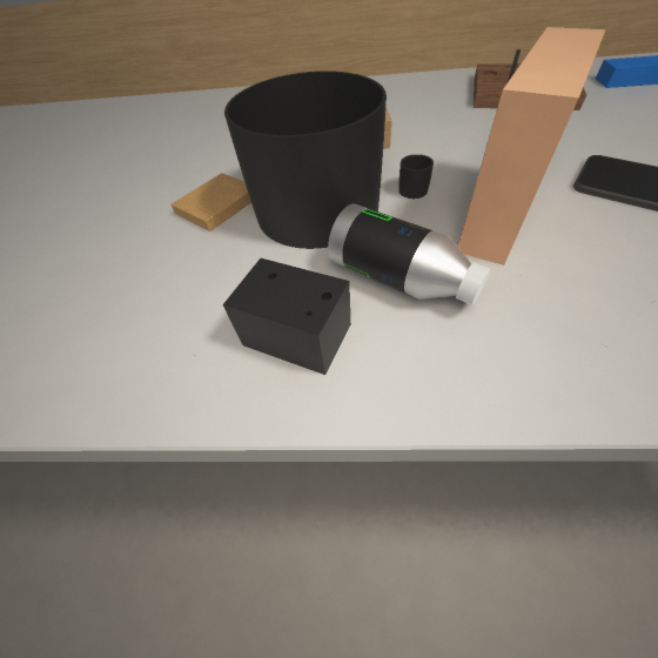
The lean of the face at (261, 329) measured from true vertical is 0°.
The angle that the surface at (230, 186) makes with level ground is 0°.
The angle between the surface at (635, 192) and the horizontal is 1°.
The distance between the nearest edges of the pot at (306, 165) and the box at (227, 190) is 0.009 m.
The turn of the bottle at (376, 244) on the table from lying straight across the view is 36°.
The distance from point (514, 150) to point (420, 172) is 0.127 m.
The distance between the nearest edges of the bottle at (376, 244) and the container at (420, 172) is 0.089 m.
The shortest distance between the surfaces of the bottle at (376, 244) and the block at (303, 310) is 0.039 m.
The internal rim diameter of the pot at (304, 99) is 0.135 m.
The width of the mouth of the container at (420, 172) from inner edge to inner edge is 0.030 m.
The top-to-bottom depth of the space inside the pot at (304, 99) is 0.105 m.
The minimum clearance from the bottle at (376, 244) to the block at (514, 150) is 0.033 m.
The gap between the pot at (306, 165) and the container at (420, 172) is 0.026 m.
